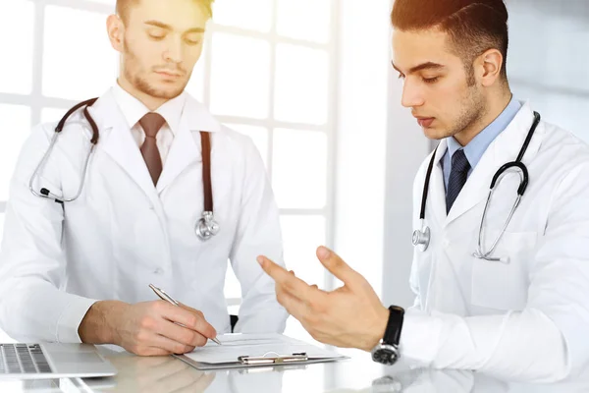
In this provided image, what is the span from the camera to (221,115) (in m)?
2.58

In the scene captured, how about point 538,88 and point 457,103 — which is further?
point 538,88

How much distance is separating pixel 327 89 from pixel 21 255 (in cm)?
164

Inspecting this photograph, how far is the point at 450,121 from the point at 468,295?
0.38m

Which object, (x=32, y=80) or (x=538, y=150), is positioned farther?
(x=32, y=80)

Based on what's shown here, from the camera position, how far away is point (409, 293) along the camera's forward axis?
2615 mm

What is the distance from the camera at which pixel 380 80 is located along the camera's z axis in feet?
8.64

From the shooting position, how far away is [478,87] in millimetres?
1482

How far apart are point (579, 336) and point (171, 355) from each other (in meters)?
0.63

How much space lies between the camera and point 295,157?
9.12 feet

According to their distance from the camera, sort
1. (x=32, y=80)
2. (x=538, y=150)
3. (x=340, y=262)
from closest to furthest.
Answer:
(x=340, y=262) → (x=538, y=150) → (x=32, y=80)

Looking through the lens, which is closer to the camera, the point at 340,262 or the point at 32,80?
the point at 340,262

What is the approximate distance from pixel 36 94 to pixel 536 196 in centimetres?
162

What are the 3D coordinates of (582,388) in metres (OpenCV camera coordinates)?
(0.44, 0.29, 1.03)

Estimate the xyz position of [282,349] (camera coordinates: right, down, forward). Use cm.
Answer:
(-2, 25, 111)

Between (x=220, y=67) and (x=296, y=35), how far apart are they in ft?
1.27

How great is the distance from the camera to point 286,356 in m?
1.04

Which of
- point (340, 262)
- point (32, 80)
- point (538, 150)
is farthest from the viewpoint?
point (32, 80)

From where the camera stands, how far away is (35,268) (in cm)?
148

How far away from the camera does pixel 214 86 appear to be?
8.45ft

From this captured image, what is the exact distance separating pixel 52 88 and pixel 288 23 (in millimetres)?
1011

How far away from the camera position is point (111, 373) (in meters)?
0.88

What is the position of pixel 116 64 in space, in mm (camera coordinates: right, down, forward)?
(-612, -453, 2326)
